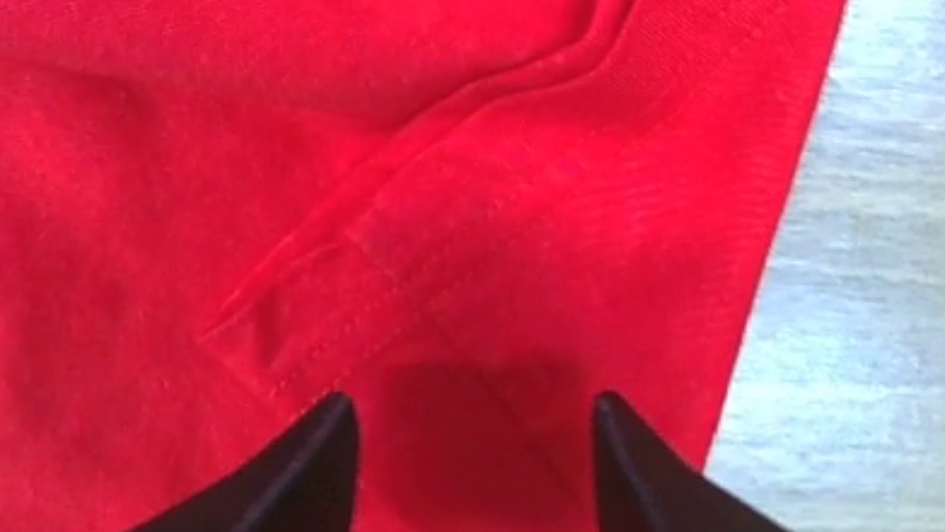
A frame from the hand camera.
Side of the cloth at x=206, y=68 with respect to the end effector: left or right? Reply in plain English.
The cloth at x=206, y=68 is positioned to the gripper's left.
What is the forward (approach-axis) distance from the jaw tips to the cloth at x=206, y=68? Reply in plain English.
The approach depth from the fingertips to the cloth at x=206, y=68 is about 0.031 m.
